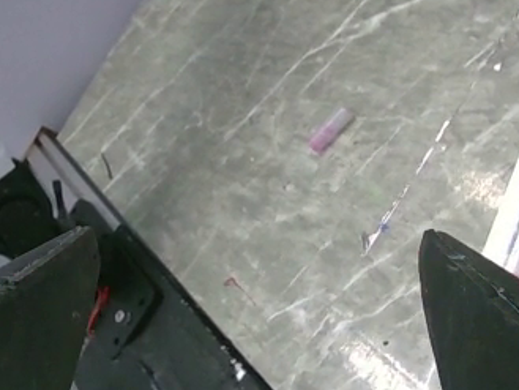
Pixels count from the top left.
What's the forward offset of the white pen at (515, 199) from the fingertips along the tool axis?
Roughly 12.4 centimetres

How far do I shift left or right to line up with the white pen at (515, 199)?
Right 13.5 centimetres

